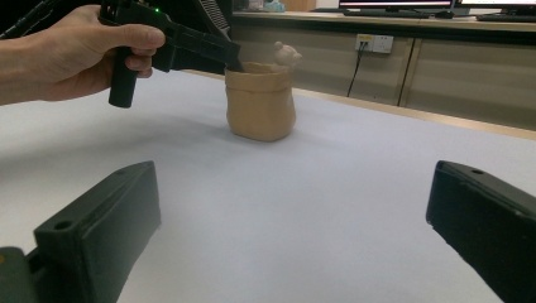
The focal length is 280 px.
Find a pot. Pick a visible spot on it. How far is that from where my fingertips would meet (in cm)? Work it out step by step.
Where the fingertips would meet: at (289, 167), depth ≈ 11.2 cm
Pot: at (261, 105), depth ≈ 30.0 cm
Ahead = object depth - fingertip depth = 30.0 - 11.2 = 18.8 cm
Right of the fingertips ≈ -1.6 cm
Down from the fingertips ≈ -5.6 cm
Distance = √(ahead² + right² + down²) = √(18.8² + (-1.6)² + (-5.6)²) = 19.7 cm
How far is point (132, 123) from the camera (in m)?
0.372
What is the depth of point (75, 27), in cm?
24.1
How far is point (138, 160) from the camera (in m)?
0.284
